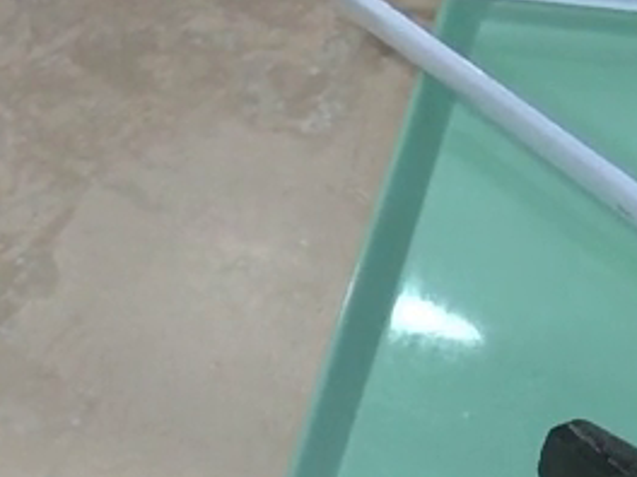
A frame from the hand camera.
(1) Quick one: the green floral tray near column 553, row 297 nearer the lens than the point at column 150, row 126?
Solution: yes
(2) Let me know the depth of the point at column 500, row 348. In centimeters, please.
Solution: 32.7
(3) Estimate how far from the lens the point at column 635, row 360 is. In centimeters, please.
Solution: 31.8
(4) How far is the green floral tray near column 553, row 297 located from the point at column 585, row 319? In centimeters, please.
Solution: 1.2
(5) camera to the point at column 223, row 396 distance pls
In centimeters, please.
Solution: 34.1
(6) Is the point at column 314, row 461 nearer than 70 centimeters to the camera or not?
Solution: yes
